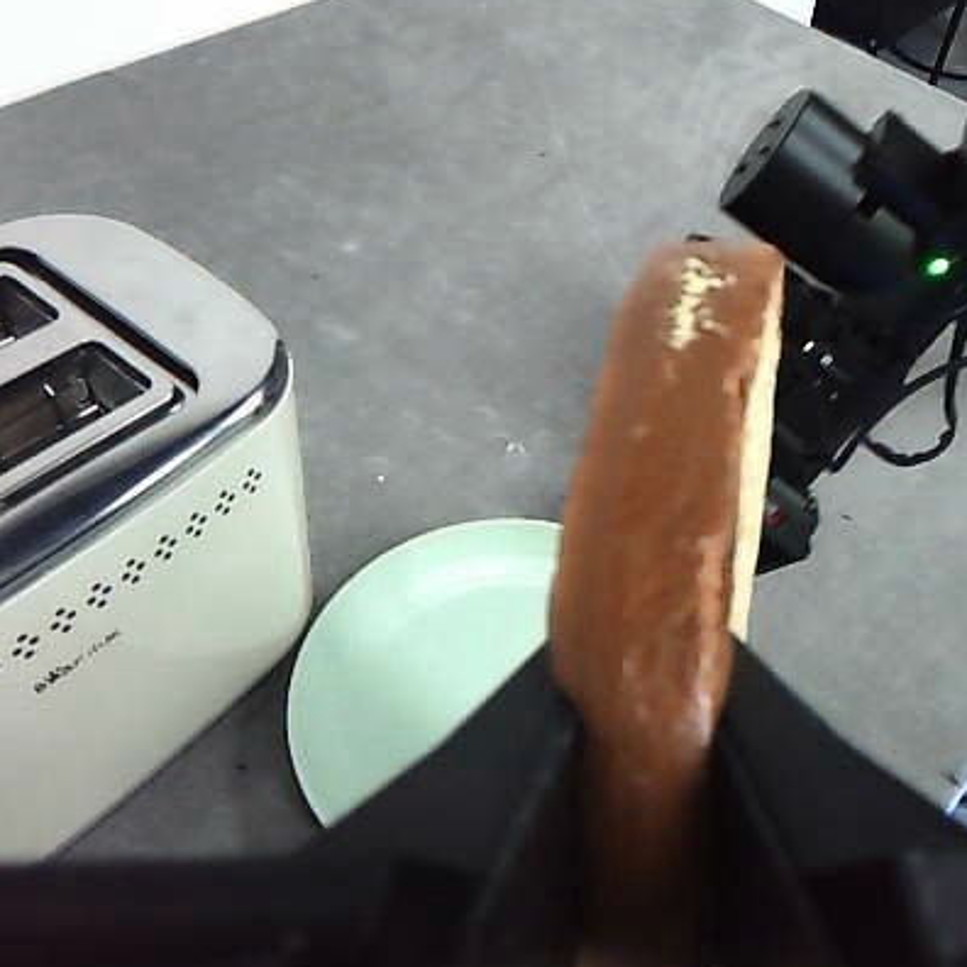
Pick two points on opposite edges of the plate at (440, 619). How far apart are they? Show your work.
Actual size ~ 16.6 cm
Opposite edges: (293, 763), (535, 521)
Size in pixels = sqrt((535 - 293)**2 + (763 - 521)**2) = 342 px
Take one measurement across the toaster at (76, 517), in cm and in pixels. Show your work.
Actual size ~ 24.8 cm
Opposite edges: (76, 216), (76, 831)
Size in pixels = 831 - 216 = 615 px
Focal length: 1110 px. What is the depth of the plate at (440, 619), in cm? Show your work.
Depth = focal length * actual size / size in pixels = 1110 * 16.6 / 342 = 53.9 cm
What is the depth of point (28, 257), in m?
0.438
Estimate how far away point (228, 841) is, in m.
0.476
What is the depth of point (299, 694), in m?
0.518
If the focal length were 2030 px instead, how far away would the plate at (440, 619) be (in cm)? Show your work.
Depth = focal length * actual size / size in pixels = 2030 * 16.6 / 342 = 98.5 cm
